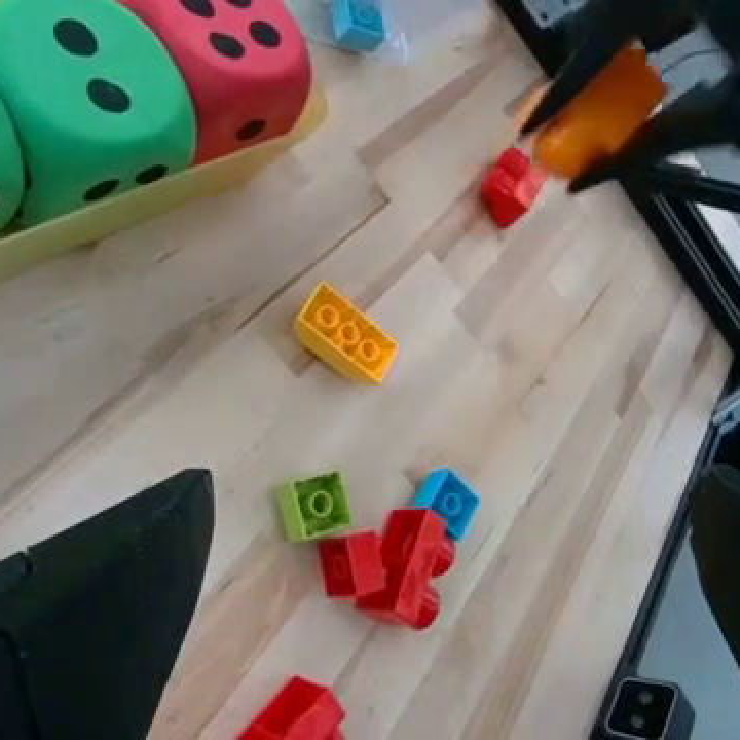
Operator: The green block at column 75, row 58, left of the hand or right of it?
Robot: left
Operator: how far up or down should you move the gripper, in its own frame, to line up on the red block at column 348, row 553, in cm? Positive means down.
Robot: 15.3
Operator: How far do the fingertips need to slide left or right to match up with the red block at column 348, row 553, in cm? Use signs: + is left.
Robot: 3.2
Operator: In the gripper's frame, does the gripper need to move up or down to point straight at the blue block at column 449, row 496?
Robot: down
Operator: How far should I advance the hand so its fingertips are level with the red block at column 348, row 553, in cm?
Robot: 20.2
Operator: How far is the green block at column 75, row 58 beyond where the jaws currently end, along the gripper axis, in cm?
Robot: 20.4
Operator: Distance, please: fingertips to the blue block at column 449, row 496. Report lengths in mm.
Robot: 305
